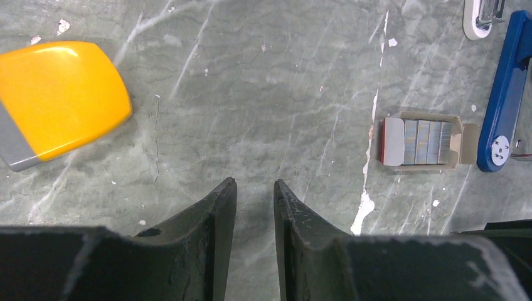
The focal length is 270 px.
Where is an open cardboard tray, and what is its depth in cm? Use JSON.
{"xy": [467, 143], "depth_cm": 23.2}
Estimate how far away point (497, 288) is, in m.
0.03
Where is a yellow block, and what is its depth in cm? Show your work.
Location: (60, 94)
Opposite edges: (43, 43), (71, 150)
Span in pixels = √((71 − 43)² + (150 − 43)²) = 111 px
Actual span ≈ 4.4 cm
Distance from the camera = focal length × actual span ÷ span in pixels = 270 × 4.4 ÷ 111 = 10.7 cm
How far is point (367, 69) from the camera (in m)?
0.19
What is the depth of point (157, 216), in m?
0.15
